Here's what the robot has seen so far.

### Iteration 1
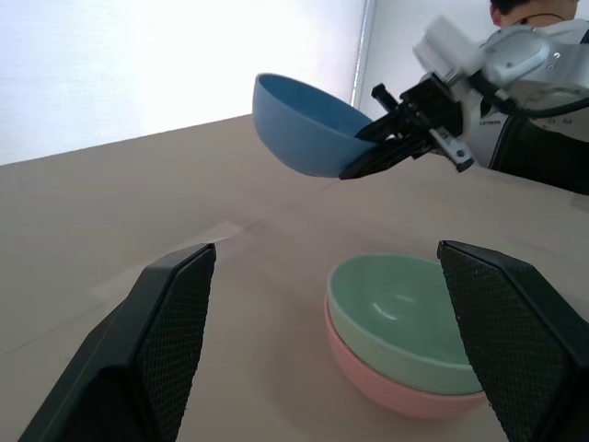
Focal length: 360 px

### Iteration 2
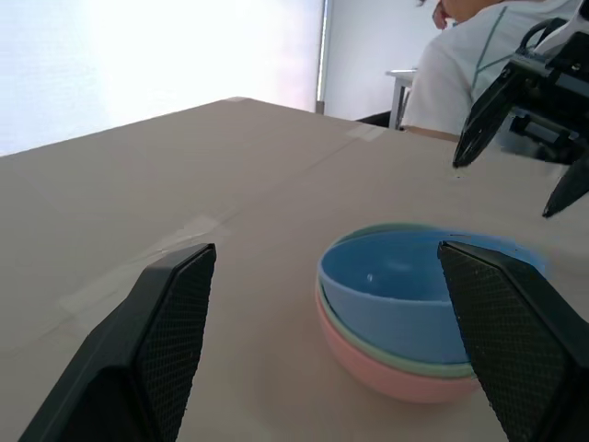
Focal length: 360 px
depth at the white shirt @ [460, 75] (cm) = 81
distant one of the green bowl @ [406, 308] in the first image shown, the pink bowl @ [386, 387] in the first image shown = green bowl
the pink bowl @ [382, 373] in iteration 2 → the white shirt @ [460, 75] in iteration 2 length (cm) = 81
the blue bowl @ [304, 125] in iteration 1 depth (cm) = 28
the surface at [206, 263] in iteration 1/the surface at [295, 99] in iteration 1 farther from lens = surface at [295, 99] in iteration 1
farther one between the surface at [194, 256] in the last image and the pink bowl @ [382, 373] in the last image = pink bowl @ [382, 373] in the last image
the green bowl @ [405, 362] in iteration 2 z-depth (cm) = 20
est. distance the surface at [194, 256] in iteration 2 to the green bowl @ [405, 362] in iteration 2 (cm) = 15
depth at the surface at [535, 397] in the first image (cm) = 6
